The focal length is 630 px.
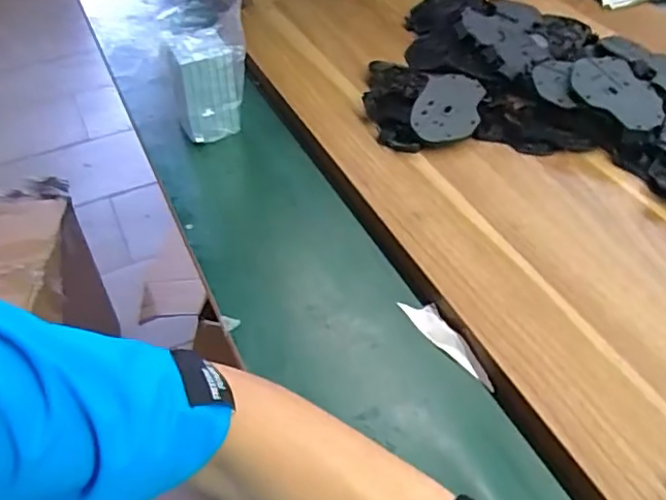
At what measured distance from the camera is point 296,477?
13.86 inches

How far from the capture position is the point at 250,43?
2.715ft

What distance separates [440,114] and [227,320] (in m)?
0.33

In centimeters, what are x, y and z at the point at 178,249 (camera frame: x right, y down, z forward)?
(-36.8, -0.1, 147.6)

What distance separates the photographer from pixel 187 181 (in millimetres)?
711

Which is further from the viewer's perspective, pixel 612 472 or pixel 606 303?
pixel 606 303

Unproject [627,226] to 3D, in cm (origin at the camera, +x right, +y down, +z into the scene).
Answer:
(28.6, -2.3, 62.7)

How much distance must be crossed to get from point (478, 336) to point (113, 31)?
2.417ft

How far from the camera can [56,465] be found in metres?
0.30

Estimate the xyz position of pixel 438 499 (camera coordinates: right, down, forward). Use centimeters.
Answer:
(5.8, 13.8, 35.6)

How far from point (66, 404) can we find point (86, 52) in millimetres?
2081

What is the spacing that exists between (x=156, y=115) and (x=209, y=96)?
111 millimetres

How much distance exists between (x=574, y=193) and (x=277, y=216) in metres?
0.30

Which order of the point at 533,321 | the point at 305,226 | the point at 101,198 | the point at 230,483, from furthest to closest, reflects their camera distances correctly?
1. the point at 101,198
2. the point at 305,226
3. the point at 533,321
4. the point at 230,483

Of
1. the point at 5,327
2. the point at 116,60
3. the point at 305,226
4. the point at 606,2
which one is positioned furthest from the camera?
the point at 606,2

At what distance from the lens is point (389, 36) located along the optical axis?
868 millimetres

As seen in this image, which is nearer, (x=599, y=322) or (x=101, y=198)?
(x=599, y=322)

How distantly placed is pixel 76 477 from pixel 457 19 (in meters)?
0.69

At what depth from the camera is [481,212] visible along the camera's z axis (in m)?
0.62

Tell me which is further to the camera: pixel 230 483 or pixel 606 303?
pixel 606 303

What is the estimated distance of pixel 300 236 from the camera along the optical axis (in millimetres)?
633

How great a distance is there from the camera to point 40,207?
116.5 centimetres

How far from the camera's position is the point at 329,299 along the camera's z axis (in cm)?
58.0
